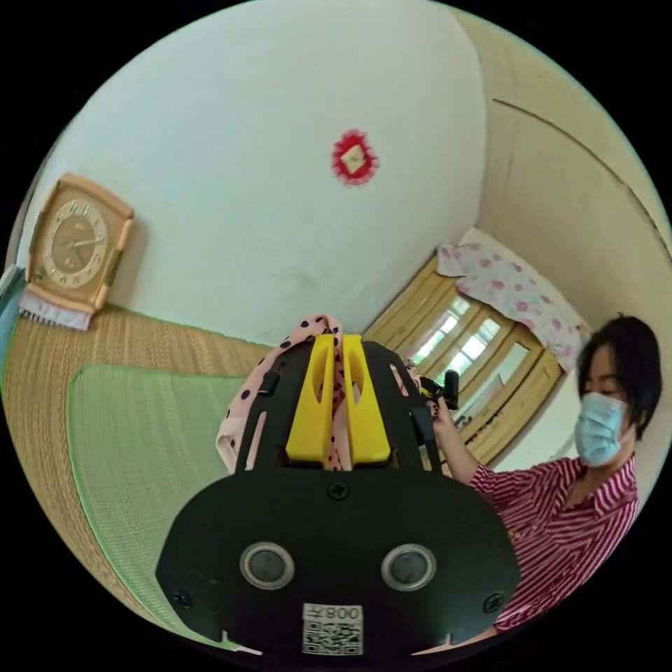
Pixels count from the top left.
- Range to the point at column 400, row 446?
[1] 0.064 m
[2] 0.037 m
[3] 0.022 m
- 1
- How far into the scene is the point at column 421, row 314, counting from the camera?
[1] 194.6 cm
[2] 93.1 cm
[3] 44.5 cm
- 1
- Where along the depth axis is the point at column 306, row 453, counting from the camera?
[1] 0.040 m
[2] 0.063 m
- 2
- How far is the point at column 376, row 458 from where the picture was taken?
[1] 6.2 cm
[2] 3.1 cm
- 1
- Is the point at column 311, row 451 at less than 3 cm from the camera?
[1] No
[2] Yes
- 1
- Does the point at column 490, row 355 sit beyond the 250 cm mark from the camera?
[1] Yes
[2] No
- 2
